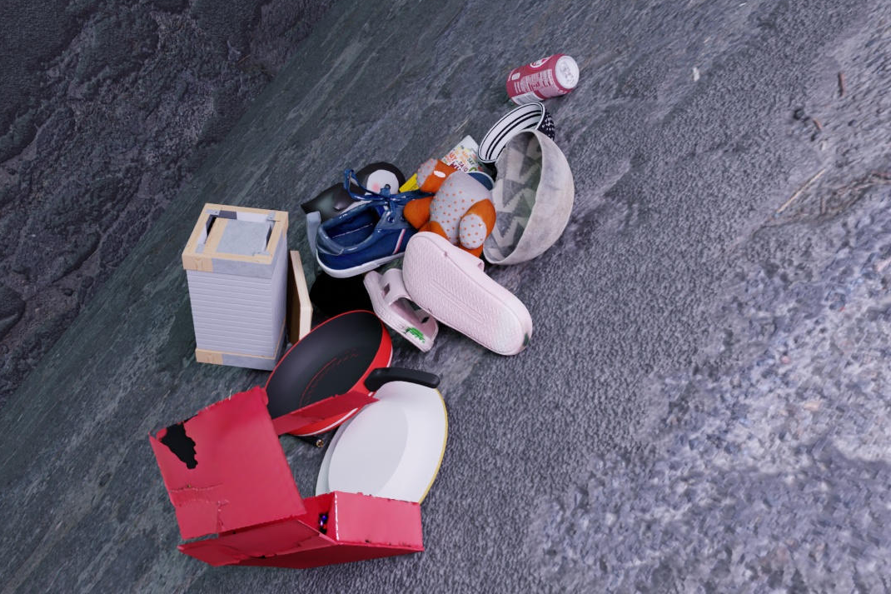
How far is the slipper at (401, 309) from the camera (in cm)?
108.6
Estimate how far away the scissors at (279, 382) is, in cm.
120.8
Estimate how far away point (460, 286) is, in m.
0.923
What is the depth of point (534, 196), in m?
0.949
